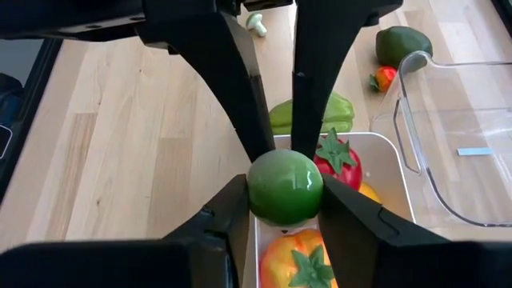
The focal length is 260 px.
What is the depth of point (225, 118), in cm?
35.3
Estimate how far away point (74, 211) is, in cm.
30.6
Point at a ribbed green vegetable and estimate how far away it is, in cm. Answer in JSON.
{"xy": [338, 115], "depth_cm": 28.9}
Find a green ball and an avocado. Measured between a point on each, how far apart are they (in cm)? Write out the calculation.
Green ball: at (285, 182), depth ≈ 8.9 cm
Avocado: at (401, 40), depth ≈ 34.4 cm
Offset across the image ≈ 24.0 cm
Depth offset = 34.4 - 8.9 = 25.5 cm
Distance = √(offset across the image² + depth offset²) = √(24.0² + 25.5²) = 35.0 cm
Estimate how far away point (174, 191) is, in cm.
31.3
